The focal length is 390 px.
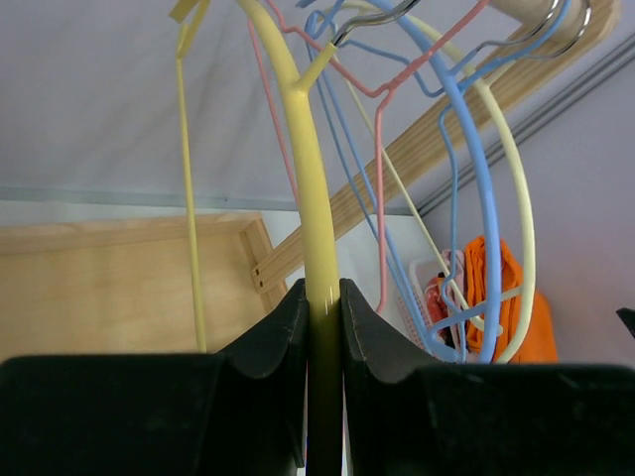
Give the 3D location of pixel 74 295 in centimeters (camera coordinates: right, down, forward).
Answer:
(-33.8, 7.7, 52.3)

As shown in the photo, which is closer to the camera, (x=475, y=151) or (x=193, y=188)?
(x=475, y=151)

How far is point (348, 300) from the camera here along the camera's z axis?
0.388ft

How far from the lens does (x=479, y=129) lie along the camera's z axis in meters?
0.343

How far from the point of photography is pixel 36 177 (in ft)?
1.838

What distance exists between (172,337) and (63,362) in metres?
0.579

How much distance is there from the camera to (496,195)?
93.3 cm

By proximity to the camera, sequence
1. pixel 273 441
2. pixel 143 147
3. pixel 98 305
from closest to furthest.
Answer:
pixel 273 441, pixel 98 305, pixel 143 147

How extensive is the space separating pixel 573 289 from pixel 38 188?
1000 mm

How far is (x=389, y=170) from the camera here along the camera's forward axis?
41.2 centimetres

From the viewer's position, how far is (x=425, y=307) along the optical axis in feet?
2.393

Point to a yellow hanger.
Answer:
(303,169)

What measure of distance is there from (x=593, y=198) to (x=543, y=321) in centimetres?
27.0

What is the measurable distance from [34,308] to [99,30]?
34.9cm

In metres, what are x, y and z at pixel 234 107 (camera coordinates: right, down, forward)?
(-0.128, -0.191, 0.564)

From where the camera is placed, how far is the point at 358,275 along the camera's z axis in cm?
82.9

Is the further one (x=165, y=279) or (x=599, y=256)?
(x=599, y=256)

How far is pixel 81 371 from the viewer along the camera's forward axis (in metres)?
0.034
